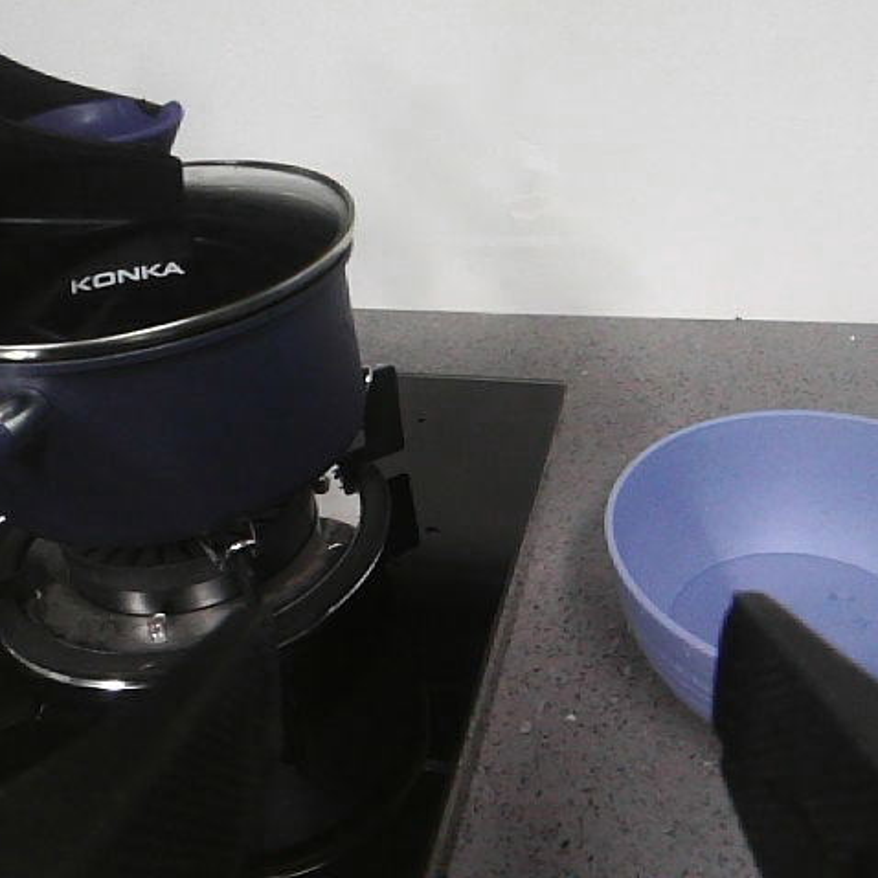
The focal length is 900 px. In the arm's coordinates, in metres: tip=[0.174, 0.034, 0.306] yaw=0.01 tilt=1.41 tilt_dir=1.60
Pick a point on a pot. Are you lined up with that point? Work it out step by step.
Pot: pixel (146, 386)
Where the gripper would land if lowered vertically: below the picture
Error right in the picture ≈ -0.120 m
Error up in the picture ≈ 0.177 m
Picture right, in the arm's axes = (cos(yaw), sin(yaw)) = (cos(0.01), sin(0.01)) = (1.000, 0.010)
Picture up, in the arm's axes = (-sin(yaw), cos(yaw)) = (-0.010, 1.000)
Move = error right × picture right + error up × picture up = -0.120 × (1.000, 0.010) + 0.177 × (-0.010, 1.000) = (-0.122, 0.176) m
Target = tip + move = (0.174, 0.034) + (-0.122, 0.176) = (0.052, 0.210) m
Distance to move = √((-0.122)² + 0.176²) = 0.214 m
Lined up (within 0.02 m)? 0.214 ≥ 0.02, so no
